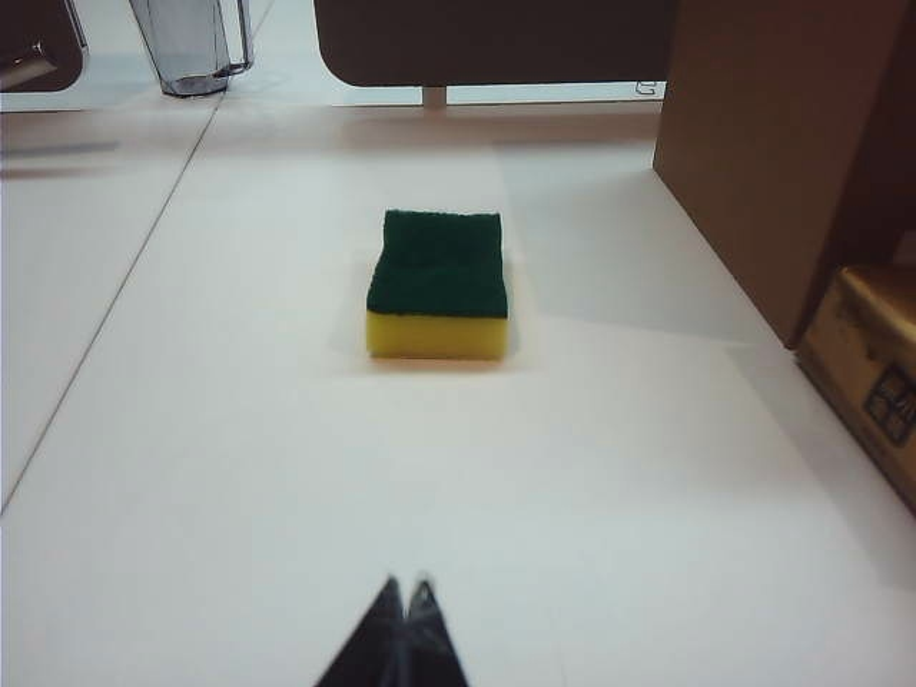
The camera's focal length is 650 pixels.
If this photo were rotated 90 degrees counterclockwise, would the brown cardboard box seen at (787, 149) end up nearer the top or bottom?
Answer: Top.
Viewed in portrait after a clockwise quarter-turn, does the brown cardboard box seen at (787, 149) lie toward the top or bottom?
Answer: Bottom.
